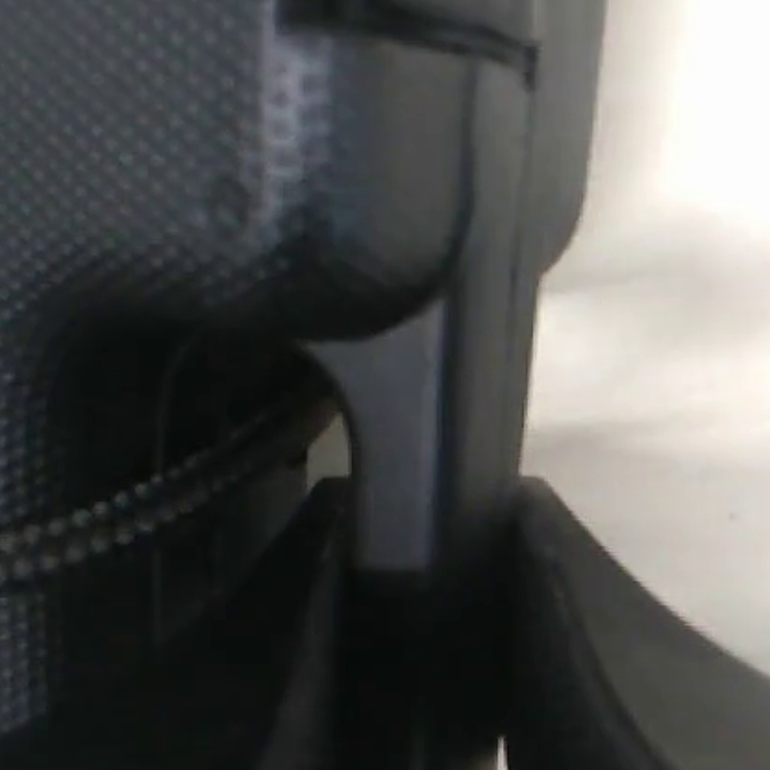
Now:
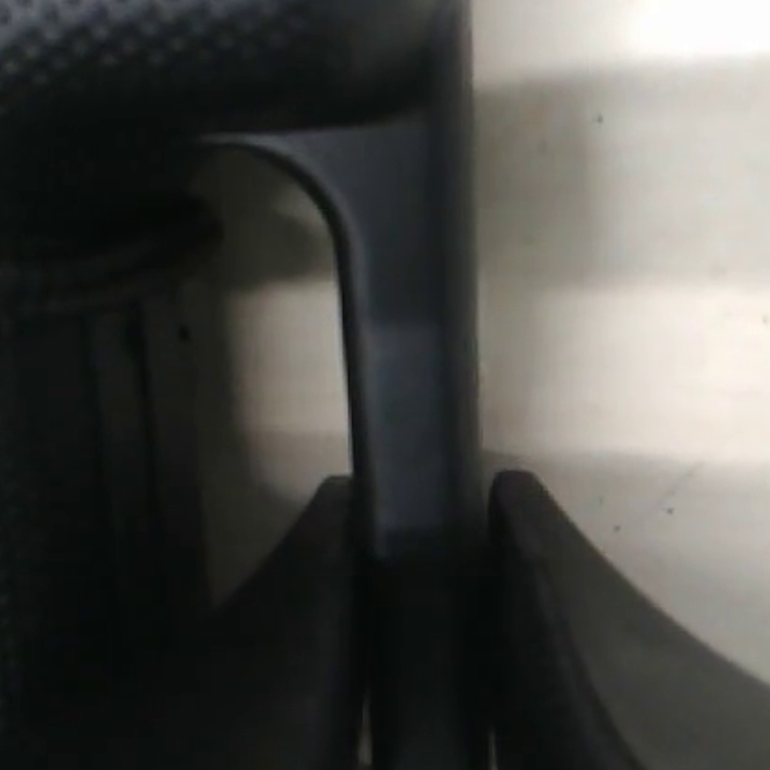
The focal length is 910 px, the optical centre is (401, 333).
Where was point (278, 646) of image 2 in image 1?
on the gripper
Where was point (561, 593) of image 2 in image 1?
on the gripper
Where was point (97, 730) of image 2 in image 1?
on the gripper
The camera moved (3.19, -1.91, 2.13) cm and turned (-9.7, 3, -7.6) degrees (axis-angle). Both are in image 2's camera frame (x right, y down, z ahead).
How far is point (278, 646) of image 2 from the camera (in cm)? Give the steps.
In image 1: it moves with the camera, so can't triangulate
Depth by eye: about 7.5 cm
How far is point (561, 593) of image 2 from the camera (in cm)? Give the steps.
In image 1: it moves with the camera, so can't triangulate
Depth by eye: about 8.5 cm
